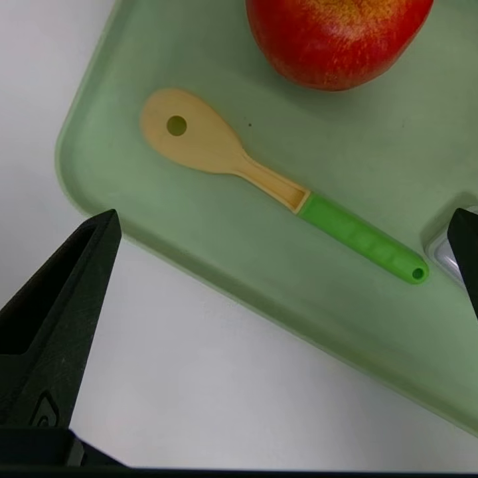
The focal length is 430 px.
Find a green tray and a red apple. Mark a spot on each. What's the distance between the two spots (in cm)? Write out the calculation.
Green tray: at (228, 259), depth ≈ 24.3 cm
Red apple: at (338, 37), depth ≈ 15.7 cm
Offset across the image ≈ 9.5 cm
Depth offset = 24.3 - 15.7 = 8.6 cm
Distance = √(offset across the image² + depth offset²) = √(9.5² + 8.6²) = 12.8 cm
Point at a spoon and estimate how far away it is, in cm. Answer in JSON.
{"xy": [275, 190], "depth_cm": 22.6}
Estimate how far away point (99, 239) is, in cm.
10.4
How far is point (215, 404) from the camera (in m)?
0.261
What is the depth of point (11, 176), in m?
0.254
